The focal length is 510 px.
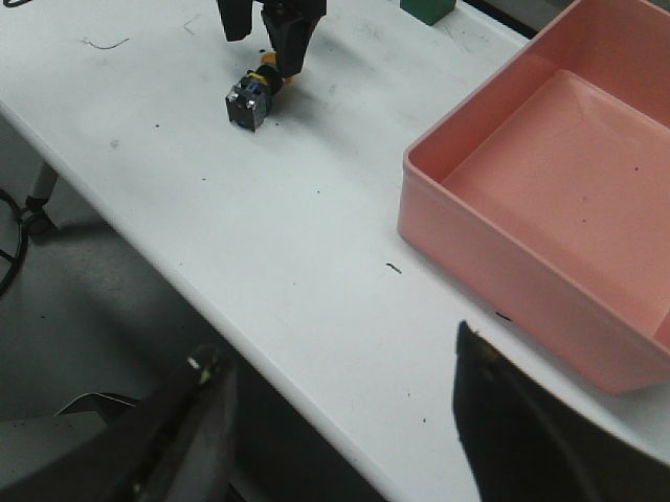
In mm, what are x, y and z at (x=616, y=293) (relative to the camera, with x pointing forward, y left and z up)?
(439, -240, -46)

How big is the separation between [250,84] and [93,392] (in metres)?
0.89

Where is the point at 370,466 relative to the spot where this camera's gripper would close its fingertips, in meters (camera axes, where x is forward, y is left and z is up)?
(0.249, -0.024, -0.129)

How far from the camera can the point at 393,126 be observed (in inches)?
20.69

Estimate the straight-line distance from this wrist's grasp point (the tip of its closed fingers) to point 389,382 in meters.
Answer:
0.29

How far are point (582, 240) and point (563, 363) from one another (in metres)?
0.12

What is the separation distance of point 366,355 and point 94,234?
1097mm

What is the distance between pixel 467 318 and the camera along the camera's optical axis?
0.42 m

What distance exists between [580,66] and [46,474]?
0.61 m

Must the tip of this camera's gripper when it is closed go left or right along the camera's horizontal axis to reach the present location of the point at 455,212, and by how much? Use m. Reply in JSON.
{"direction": "right", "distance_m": 0.086}

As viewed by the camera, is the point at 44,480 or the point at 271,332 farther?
the point at 271,332

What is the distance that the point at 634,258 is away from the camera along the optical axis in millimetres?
457

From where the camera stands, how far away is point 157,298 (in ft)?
4.02

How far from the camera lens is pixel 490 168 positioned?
19.60 inches

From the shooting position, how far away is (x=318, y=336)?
0.41 m

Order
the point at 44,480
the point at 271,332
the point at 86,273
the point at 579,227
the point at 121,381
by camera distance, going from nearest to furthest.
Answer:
the point at 44,480
the point at 271,332
the point at 579,227
the point at 121,381
the point at 86,273

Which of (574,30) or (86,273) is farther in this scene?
(86,273)

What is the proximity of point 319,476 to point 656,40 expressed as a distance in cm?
94.2

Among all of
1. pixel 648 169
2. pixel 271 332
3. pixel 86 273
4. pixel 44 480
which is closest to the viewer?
pixel 44 480

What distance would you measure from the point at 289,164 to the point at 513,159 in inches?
8.59

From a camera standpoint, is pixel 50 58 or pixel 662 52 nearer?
pixel 662 52

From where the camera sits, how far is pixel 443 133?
40.8 cm

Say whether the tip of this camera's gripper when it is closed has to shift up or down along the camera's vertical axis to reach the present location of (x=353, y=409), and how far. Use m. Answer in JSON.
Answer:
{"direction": "down", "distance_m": 0.094}

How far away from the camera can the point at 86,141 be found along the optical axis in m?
0.49

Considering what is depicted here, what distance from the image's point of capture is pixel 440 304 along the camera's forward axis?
0.43 meters

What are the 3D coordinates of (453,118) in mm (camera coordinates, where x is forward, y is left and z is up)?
(404, -95, 94)

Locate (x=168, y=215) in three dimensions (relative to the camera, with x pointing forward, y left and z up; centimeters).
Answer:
(45.6, 14.5, 2.0)
